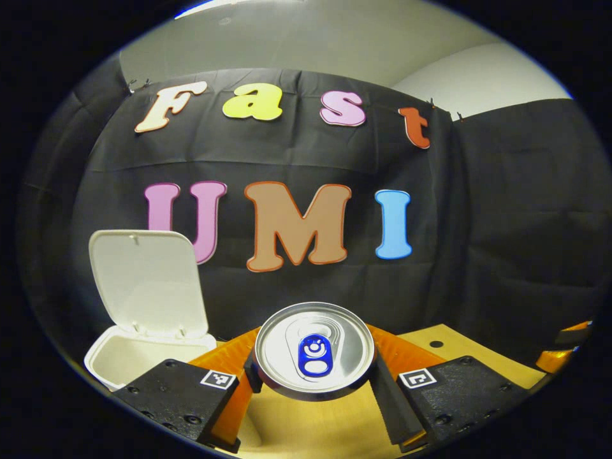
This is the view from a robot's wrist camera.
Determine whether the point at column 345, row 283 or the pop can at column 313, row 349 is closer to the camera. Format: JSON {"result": "pop can at column 313, row 349"}
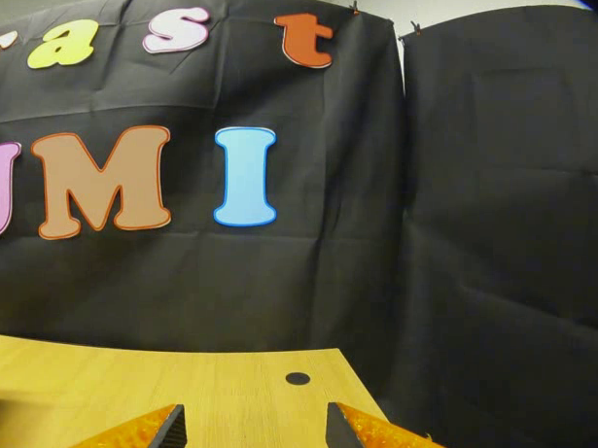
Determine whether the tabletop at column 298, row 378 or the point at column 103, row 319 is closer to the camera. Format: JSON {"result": "tabletop at column 298, row 378"}
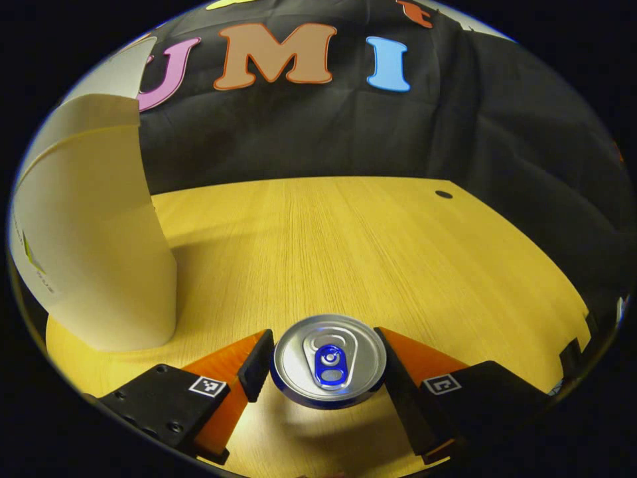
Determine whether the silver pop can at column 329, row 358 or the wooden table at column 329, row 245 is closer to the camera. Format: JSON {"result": "silver pop can"}
